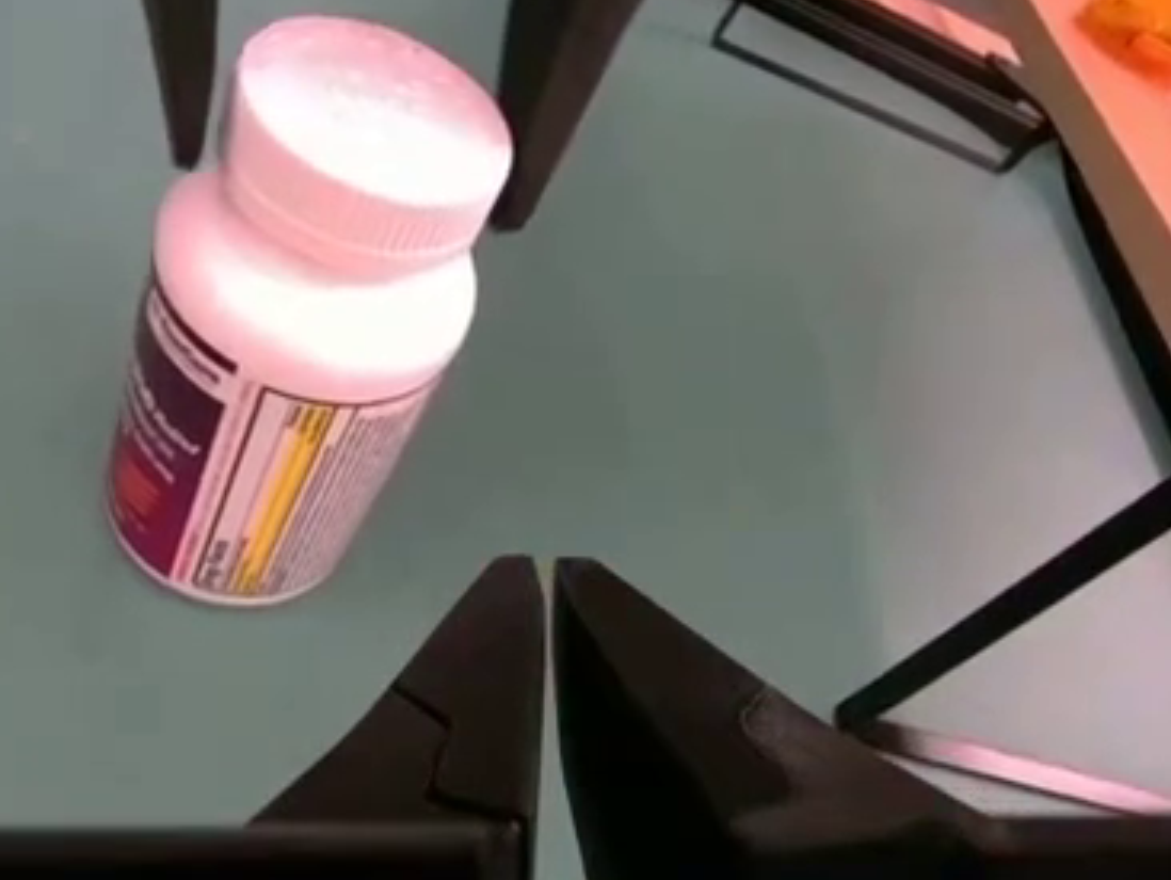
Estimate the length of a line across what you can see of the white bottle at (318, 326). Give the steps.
Physical span ≈ 5.7 cm
Endpoints: (156, 242), (432, 386)
Span in pixels = √((432 - 156)² + (386 - 242)²) = 311 px
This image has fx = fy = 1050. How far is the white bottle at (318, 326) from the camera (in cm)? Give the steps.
Distance = focal length × physical span / span in pixels = 1050 × 5.7 / 311 = 19.2 cm
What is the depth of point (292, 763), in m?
0.24
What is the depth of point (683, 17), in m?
0.58
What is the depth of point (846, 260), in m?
0.48
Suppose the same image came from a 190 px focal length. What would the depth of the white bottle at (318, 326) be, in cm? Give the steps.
Distance = focal length × physical span / span in pixels = 190 × 5.7 / 311 = 3.5 cm
